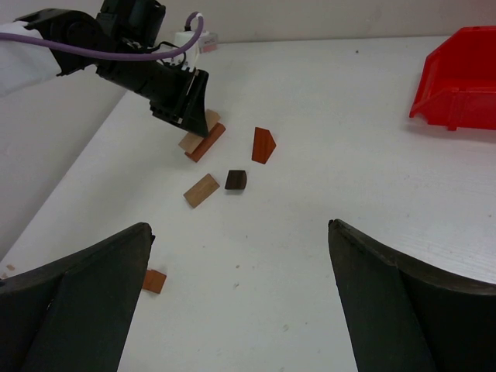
sideways move to the red plastic bin seen at (455, 97) = 10 inches right
the red plastic bin seen at (455, 97) approach depth from the jaw tips = 10 inches
